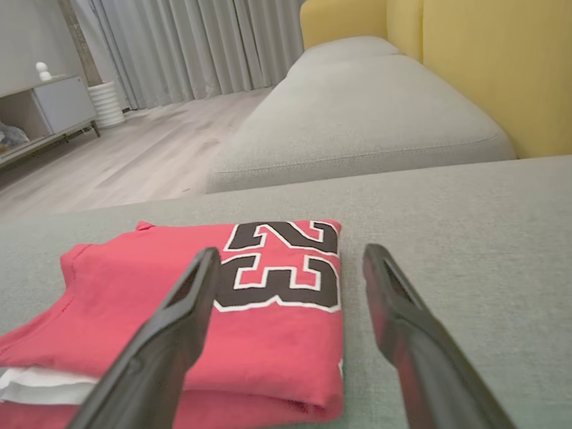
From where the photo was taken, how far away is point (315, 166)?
0.621 m

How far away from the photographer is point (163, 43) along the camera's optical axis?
3.574 meters

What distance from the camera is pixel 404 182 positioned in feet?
1.274

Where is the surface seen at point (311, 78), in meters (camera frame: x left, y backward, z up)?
(-0.081, -1.173, 0.435)

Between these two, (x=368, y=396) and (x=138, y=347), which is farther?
(x=368, y=396)

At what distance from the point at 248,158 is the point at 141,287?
17.92 inches

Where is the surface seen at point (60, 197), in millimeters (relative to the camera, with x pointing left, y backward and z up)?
(1119, -1783, 84)

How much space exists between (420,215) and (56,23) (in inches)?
147.32

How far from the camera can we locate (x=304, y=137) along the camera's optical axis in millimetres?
670

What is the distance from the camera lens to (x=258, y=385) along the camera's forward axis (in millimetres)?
160

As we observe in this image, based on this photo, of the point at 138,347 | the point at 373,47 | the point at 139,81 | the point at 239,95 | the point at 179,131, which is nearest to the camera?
the point at 138,347

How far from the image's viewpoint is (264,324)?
184 mm

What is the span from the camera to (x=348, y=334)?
208mm

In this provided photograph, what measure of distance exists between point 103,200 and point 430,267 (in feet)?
5.467

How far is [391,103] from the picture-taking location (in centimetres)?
74.3

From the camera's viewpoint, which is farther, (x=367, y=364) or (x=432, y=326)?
(x=367, y=364)

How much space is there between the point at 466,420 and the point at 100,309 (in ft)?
0.790
